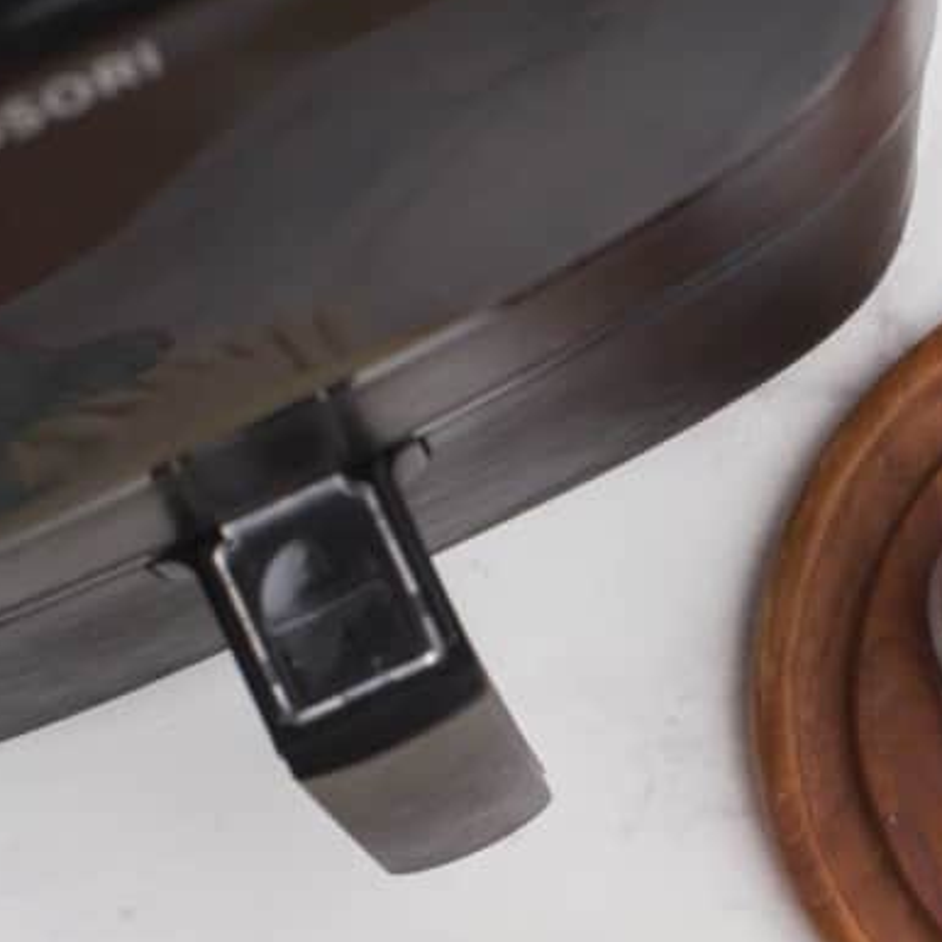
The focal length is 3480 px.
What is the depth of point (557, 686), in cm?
75.3
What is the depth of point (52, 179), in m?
0.47
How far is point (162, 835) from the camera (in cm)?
75.8
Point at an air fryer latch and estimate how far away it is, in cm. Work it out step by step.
Pixel: (369, 669)
Endpoints: (269, 499), (474, 850)
Size in the image = √((474 − 269)² + (850 − 499)²) = 406 px
Physical size ≈ 6.4 cm
Depth = focal length × physical size / size in the image = 3480 × 6.4 / 406 = 54.9 cm
